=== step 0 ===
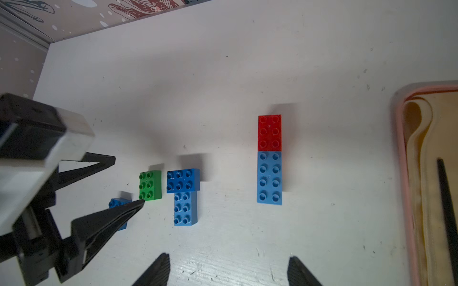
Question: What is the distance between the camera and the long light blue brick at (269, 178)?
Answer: about 208 mm

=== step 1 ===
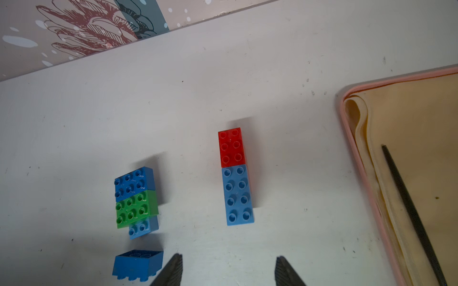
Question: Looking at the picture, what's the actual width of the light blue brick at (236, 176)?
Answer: about 32 mm

